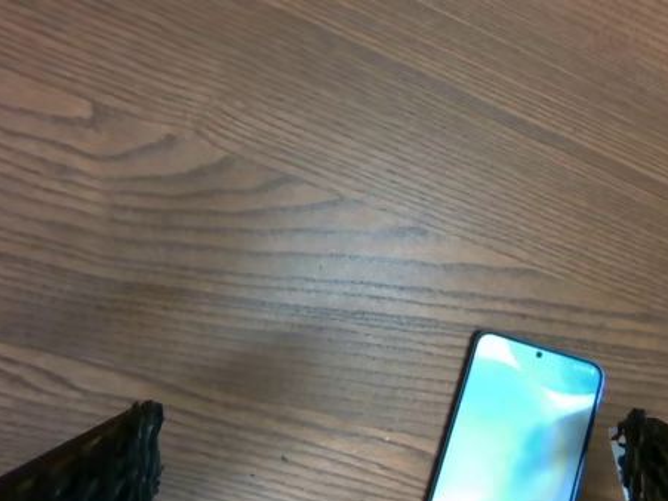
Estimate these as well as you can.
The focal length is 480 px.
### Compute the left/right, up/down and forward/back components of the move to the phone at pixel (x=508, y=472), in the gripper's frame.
right 6.7 cm; down 16.6 cm; forward 13.6 cm

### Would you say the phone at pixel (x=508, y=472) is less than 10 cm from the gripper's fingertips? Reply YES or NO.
NO

